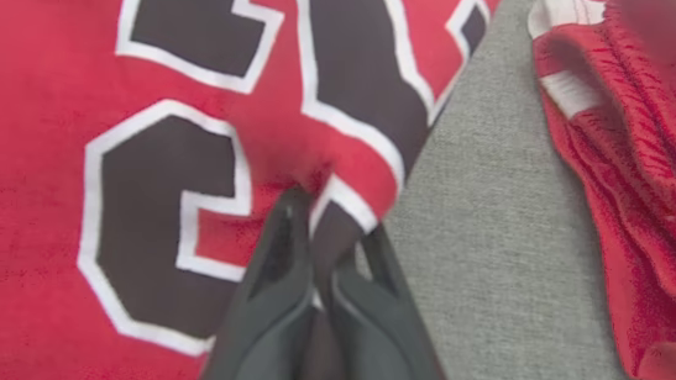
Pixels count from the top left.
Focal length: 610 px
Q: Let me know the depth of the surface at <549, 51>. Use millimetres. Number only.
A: 211
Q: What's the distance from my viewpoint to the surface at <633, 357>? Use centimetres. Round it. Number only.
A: 17
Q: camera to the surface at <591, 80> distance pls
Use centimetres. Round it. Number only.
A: 20
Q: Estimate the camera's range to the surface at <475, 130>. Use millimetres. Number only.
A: 204
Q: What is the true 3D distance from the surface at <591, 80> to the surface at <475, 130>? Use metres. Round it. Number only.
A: 0.04
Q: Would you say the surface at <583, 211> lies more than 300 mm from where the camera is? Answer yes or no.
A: no
